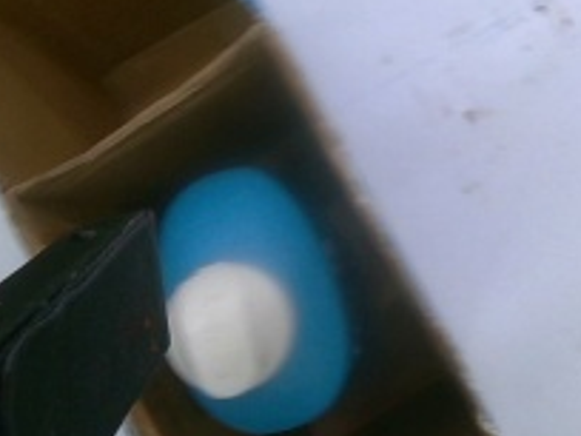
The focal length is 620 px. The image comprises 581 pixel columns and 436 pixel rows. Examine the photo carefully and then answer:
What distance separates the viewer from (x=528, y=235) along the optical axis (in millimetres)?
331

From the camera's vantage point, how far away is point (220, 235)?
18.7 centimetres

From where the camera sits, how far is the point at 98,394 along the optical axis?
3.23 inches

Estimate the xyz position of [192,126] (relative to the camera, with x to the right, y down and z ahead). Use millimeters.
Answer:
(-34, -33, 229)

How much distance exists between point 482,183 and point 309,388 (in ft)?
0.648

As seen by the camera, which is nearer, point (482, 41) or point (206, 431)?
point (206, 431)

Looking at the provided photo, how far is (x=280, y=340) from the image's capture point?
0.159m

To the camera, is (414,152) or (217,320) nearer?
(217,320)

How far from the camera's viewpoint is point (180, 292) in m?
0.163

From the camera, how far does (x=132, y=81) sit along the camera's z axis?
366 mm

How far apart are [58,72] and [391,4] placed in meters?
0.180

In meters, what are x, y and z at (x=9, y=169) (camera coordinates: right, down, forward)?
(-0.088, -0.016, 0.211)

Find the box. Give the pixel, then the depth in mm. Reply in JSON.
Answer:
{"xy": [61, 9], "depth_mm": 299}

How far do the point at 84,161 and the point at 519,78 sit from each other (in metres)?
0.244

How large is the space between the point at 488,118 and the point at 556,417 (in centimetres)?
17.0

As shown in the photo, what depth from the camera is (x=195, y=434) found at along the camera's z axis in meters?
0.221

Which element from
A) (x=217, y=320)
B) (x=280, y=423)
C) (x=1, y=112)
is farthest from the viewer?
(x=1, y=112)

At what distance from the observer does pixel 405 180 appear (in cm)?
34.3

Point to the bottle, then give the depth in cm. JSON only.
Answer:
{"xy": [274, 235], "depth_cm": 18.7}
